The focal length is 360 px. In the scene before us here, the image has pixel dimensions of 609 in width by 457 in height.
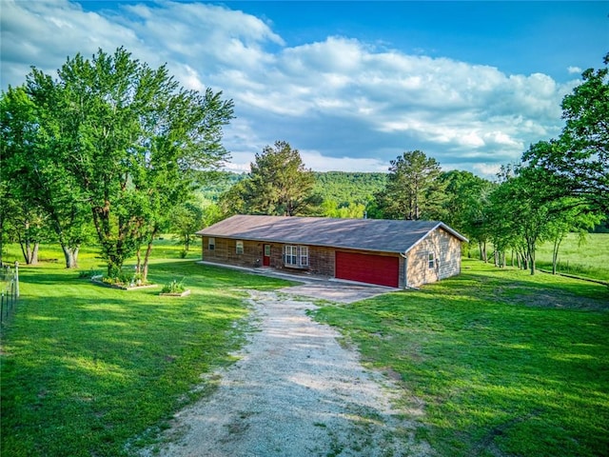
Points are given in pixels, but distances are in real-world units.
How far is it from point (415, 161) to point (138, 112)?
33691 millimetres

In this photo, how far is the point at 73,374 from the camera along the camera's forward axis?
7438mm

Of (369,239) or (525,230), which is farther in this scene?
(525,230)

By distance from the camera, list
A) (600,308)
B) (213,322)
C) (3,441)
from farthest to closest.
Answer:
(600,308)
(213,322)
(3,441)

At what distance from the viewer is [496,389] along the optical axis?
7609 millimetres

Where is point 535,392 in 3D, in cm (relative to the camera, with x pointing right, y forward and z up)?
(480, 750, -341)

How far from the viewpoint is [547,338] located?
11.2 m

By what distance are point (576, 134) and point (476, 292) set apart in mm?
8556

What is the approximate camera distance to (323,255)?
23.5 metres

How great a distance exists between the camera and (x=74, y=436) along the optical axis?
17.6 feet

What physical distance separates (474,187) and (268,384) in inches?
1403

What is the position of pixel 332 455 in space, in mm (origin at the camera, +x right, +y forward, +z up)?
(412, 5305, -3334)

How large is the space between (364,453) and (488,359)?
18.7ft

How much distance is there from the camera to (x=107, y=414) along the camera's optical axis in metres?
6.06

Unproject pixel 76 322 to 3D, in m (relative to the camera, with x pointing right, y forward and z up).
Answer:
(-7.04, 11.16, -2.90)

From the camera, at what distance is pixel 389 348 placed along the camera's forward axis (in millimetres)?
10211

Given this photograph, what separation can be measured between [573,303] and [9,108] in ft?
104

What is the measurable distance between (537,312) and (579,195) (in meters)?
5.59

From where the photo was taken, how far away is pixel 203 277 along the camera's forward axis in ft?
76.0

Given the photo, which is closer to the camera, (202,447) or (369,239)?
(202,447)

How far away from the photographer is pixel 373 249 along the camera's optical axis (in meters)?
20.5

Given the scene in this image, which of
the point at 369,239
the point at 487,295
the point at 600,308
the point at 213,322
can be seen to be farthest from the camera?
the point at 369,239

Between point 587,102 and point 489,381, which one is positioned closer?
point 489,381
